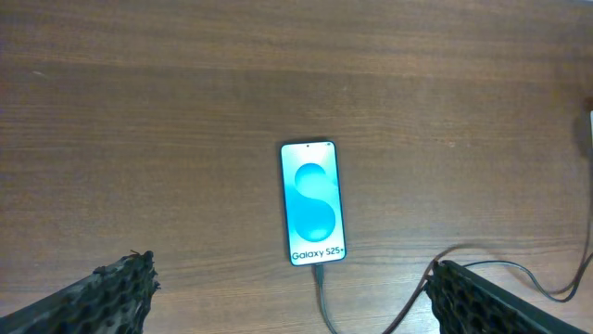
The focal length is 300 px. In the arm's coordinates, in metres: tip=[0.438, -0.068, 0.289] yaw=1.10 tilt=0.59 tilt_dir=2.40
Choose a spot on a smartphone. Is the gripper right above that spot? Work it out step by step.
Smartphone: pixel (308, 158)
Spot straight below the gripper: (254, 217)
Offset right in the image ~ 0.067 m
Offset up in the image ~ 0.077 m
Image right, in the arm's axes = (cos(yaw), sin(yaw)) = (cos(1.10), sin(1.10)) = (0.454, 0.891)
Image up, in the arm's axes = (-sin(yaw), cos(yaw)) = (-0.891, 0.454)
Move = offset right * image right + offset up * image up = 0.067 * (0.454, 0.891) + 0.077 * (-0.891, 0.454) = (-0.038, 0.095) m
Target = tip + move = (0.438, -0.068) + (-0.038, 0.095) = (0.400, 0.027) m
Length of the move = sqrt((-0.038)**2 + 0.095**2) = 0.102 m
Lined up (within 0.02 m)? 0.102 >= 0.02, so no
